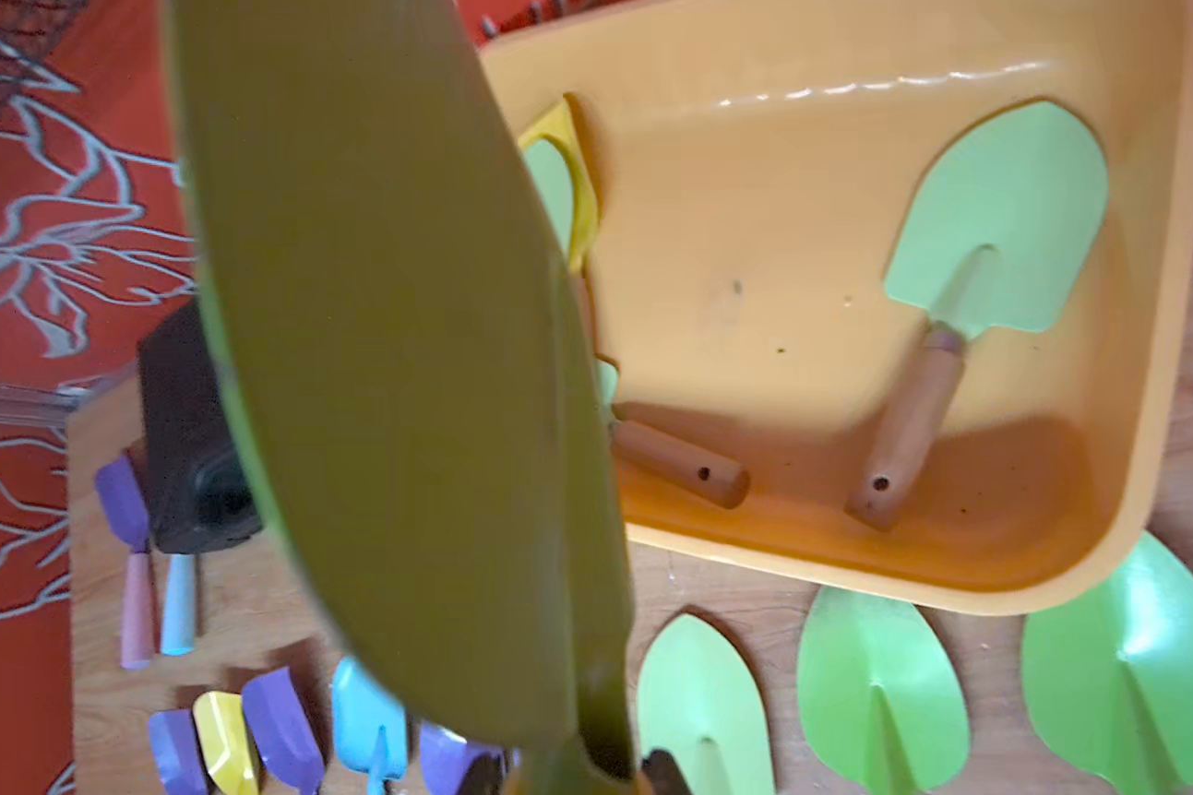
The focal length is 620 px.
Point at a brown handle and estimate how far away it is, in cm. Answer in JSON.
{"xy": [921, 396], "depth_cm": 27.9}
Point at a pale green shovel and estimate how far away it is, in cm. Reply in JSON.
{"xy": [884, 711], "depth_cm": 29.4}
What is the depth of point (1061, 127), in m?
0.28
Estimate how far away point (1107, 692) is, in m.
0.25
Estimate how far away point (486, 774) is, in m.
0.09
